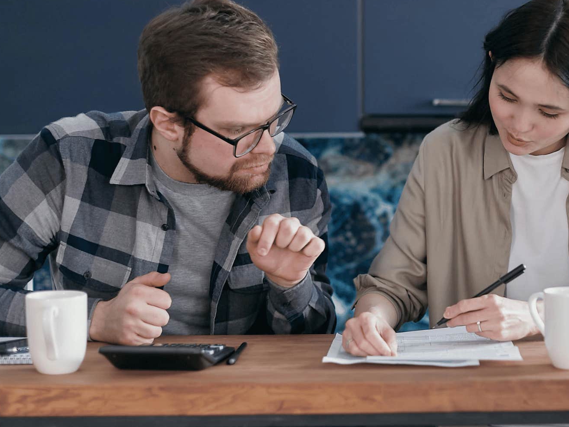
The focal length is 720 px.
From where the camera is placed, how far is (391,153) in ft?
8.24

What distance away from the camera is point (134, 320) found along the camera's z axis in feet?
3.92

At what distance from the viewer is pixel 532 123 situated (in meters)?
1.42

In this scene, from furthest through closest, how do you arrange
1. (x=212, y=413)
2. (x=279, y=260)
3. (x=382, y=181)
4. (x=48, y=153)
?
(x=382, y=181) → (x=48, y=153) → (x=279, y=260) → (x=212, y=413)

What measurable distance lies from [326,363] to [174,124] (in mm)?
646

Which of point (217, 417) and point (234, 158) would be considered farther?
point (234, 158)

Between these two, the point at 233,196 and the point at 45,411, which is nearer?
the point at 45,411

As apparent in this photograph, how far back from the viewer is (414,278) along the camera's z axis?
1.58 m

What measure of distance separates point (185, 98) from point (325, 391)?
720 millimetres

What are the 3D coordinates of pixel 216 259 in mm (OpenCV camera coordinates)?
(-143, 98, 1542)

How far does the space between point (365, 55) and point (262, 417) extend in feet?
4.59

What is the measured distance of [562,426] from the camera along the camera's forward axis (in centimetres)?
136

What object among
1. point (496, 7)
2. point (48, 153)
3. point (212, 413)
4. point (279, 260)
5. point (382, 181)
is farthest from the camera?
point (382, 181)

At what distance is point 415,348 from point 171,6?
1.42 meters

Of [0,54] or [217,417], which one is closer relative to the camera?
[217,417]

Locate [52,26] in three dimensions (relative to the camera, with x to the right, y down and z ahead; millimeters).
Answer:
(-681, -550, 2169)

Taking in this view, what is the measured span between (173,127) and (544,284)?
85cm

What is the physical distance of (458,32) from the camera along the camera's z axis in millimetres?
2101

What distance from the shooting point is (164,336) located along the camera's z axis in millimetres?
1336

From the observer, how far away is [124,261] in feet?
5.07

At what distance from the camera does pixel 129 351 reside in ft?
3.39

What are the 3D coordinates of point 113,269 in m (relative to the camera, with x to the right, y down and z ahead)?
(-0.36, 0.12, 1.54)

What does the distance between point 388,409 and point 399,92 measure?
1.34 m
